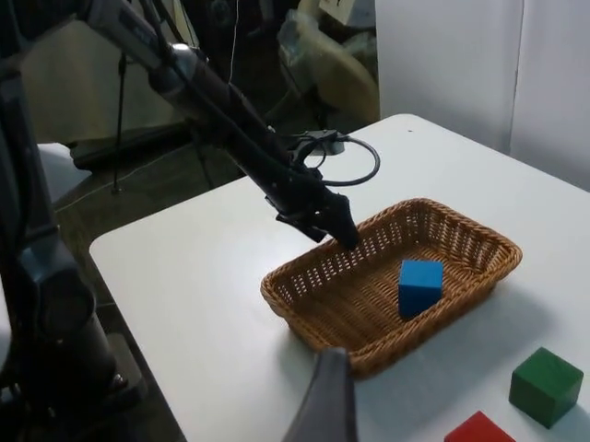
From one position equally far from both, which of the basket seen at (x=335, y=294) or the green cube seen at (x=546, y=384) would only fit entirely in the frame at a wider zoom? the basket
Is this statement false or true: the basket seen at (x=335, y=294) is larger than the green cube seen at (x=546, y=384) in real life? true
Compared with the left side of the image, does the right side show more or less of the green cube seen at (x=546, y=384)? more
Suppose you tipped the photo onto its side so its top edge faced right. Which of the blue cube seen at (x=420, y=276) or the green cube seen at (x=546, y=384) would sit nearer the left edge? the green cube
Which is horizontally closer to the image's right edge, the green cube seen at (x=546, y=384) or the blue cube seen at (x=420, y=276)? the green cube
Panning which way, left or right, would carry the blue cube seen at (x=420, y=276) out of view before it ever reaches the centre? left
